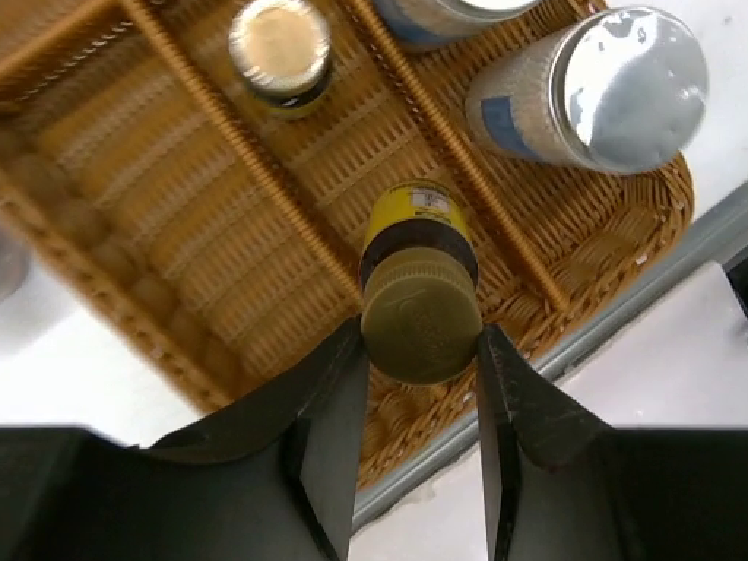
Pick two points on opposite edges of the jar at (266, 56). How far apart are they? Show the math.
Actual size ~ 3.0 cm
Edge pixels: (231, 56), (330, 56)
Size in the image = 330 - 231 = 99 px
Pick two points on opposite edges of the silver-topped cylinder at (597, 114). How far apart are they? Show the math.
Actual size ~ 5.8 cm
Edge pixels: (560, 33), (625, 173)
Size in the image = sqrt((625 - 560)**2 + (173 - 33)**2) = 154 px
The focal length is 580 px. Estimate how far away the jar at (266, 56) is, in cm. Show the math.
Distance from the camera = focal length * actual size / size in the image = 580 * 3.0 / 99 = 17.6 cm
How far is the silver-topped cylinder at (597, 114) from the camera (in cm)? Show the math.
Distance from the camera = focal length * actual size / size in the image = 580 * 5.8 / 154 = 21.8 cm
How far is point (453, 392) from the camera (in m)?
0.34
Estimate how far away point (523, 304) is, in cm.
36.3
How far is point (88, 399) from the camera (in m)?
0.34
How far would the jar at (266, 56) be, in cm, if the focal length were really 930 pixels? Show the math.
Distance from the camera = focal length * actual size / size in the image = 930 * 3.0 / 99 = 28.2 cm
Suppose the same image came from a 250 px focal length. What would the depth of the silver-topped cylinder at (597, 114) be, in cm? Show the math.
Distance from the camera = focal length * actual size / size in the image = 250 * 5.8 / 154 = 9.4 cm
